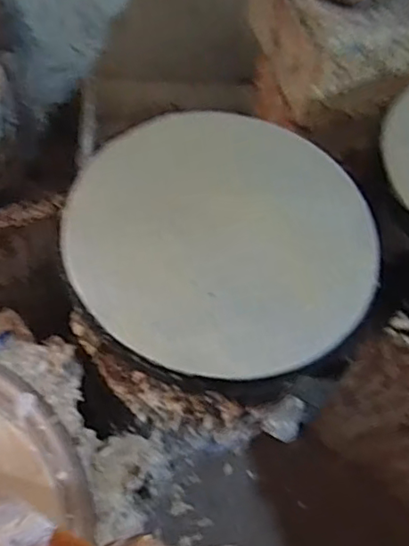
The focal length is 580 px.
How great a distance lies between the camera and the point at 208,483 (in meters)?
1.413

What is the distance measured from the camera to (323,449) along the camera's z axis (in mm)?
1440

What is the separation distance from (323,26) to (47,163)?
997 mm

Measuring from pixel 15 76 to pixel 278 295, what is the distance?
4.133 feet

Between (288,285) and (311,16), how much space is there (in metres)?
0.559

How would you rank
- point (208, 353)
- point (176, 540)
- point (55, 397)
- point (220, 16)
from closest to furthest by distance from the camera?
point (208, 353) → point (55, 397) → point (176, 540) → point (220, 16)

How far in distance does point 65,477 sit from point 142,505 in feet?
2.506

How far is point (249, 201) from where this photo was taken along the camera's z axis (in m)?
0.760

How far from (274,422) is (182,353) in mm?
342

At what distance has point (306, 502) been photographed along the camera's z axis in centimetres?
142.2

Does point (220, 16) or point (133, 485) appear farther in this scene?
point (220, 16)

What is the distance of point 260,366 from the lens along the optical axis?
0.652 metres

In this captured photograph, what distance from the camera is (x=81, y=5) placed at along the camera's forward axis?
1561 millimetres

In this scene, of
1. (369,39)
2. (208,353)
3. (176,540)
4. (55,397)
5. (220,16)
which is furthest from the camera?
(220,16)

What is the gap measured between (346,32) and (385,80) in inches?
5.39

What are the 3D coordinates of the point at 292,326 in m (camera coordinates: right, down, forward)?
(0.102, 0.064, 0.683)

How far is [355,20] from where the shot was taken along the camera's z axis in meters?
0.989

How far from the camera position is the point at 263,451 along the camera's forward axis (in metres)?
1.441

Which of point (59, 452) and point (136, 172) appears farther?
point (136, 172)

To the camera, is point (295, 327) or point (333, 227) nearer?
point (295, 327)

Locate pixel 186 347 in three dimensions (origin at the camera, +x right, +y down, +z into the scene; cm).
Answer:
(-2.1, 8.5, 65.3)

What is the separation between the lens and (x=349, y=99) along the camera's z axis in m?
1.080

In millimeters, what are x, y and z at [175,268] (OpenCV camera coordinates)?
(-36, -4, 689)
